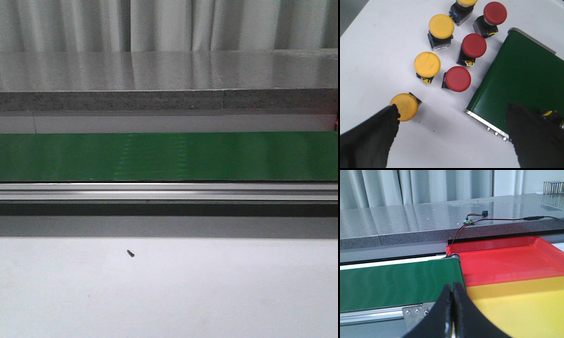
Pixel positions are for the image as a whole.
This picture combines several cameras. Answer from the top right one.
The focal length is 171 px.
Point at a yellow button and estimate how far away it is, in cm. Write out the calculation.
Position in the image: (404, 106)
Endpoints: (398, 94), (412, 117)
Apparent size = √((412 - 398)² + (117 - 94)²) = 27 px
Real size ≈ 3.7 cm
Distance = focal length × real size / apparent size = 171 × 3.7 / 27 = 23.4 cm
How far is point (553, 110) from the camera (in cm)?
25.3
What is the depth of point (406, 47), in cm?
32.2
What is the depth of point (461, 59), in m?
0.298
